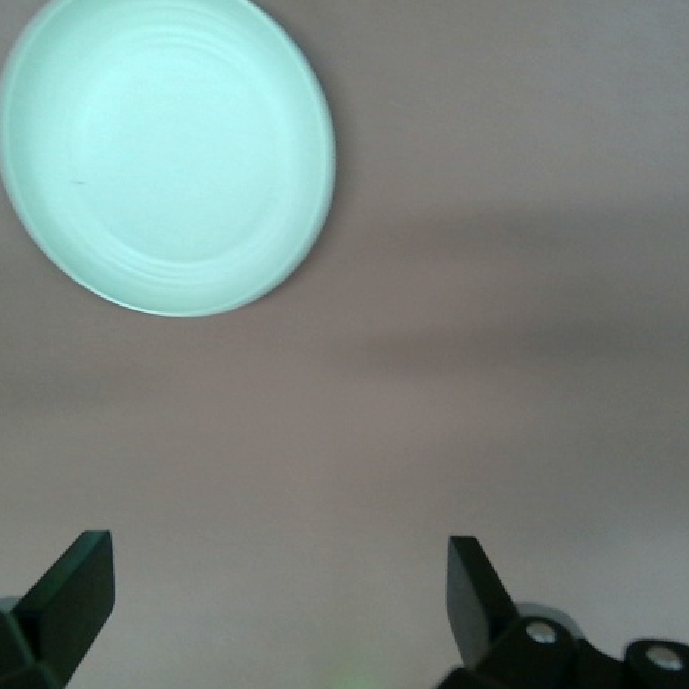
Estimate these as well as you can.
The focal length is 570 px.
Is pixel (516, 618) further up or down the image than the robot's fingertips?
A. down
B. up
A.
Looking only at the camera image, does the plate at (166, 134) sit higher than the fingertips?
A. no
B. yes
B.
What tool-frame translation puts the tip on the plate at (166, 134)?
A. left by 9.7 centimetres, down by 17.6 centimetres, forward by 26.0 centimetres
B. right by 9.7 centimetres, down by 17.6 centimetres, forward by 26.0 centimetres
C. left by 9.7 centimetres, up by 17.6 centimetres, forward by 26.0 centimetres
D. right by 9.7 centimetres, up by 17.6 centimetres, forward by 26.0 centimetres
C.
